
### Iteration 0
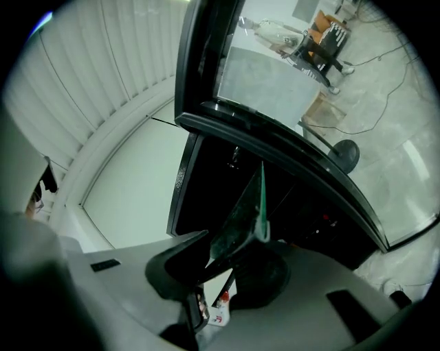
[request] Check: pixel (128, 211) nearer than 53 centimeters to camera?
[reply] nope
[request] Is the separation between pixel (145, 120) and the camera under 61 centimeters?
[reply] nope

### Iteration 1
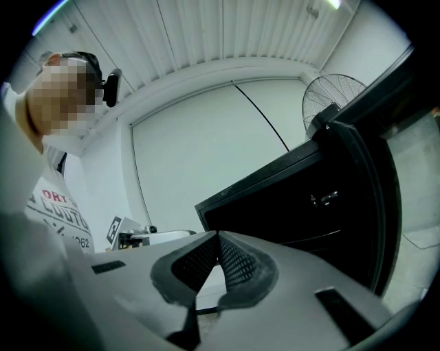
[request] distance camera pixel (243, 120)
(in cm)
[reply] 113.6 centimeters
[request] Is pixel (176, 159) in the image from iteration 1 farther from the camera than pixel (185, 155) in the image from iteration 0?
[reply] yep
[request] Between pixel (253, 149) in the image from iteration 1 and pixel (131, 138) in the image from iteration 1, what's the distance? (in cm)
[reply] 164.3 centimeters
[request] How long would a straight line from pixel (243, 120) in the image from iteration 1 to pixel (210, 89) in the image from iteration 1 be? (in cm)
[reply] 74.5 centimeters
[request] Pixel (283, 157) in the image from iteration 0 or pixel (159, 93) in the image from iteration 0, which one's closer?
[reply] pixel (283, 157) in the image from iteration 0
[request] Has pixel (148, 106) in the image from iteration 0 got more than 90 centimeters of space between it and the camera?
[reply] yep
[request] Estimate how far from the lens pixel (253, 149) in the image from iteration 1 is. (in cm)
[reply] 105.9 centimeters
